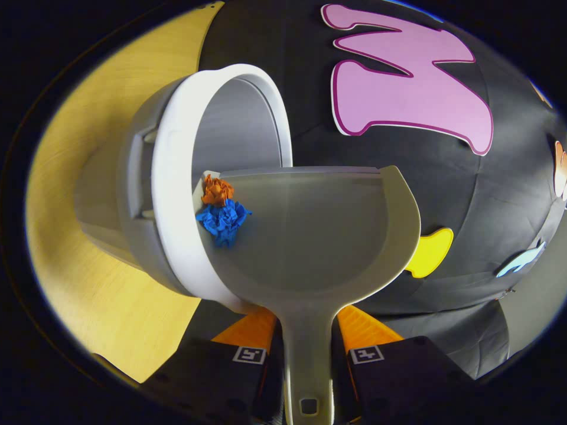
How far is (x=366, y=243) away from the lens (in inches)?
5.55

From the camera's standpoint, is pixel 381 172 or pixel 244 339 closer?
pixel 244 339

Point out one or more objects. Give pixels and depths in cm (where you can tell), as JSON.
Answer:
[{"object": "garbage bin", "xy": [168, 177]}, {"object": "pale grey scoop-shaped plastic dustpan", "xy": [310, 235], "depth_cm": 15.1}, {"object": "crumpled blue paper scrap", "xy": [222, 220]}, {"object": "crumpled orange paper scrap", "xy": [217, 190]}]

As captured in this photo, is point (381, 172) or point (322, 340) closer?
point (322, 340)

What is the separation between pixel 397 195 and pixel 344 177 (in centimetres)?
5.3

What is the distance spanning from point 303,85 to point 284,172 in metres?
0.200

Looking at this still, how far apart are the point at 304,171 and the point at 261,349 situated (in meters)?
0.164

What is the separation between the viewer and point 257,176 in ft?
0.599

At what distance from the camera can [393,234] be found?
5.28 inches

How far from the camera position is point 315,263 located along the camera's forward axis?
140 millimetres

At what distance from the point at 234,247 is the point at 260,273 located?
0.034 metres

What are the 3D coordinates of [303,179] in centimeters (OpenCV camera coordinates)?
(1.9, -3.5, 17.3)

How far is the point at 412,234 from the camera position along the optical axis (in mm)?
115

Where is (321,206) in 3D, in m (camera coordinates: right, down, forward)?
(0.032, -0.006, 0.161)

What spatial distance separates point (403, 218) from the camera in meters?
0.131

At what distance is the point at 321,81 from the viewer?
0.225 meters

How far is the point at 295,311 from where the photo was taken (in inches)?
3.96

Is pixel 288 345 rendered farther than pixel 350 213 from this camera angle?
No
